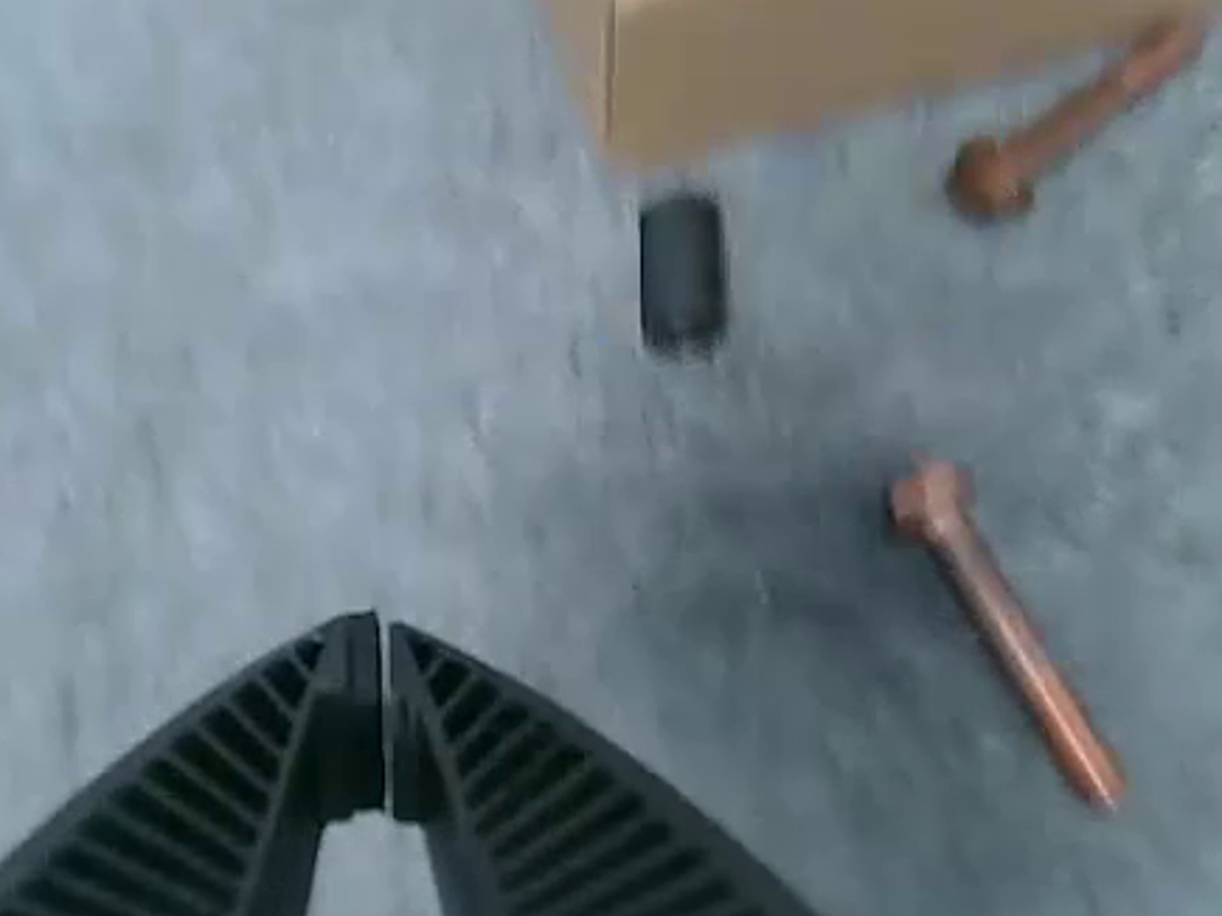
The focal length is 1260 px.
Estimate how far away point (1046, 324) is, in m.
0.283
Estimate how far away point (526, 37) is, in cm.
32.8
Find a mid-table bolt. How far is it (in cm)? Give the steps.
Position in the image: (1012, 644)
Endpoints: (913, 467), (1090, 802)
Span in pixels = sqrt((1090 - 913)^2 + (802 - 467)^2) = 379 px
Actual span: about 7.2 cm
Distance from the camera = focal length * actual span / span in pixels = 1260 * 7.2 / 379 = 23.9 cm
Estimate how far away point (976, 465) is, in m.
0.273
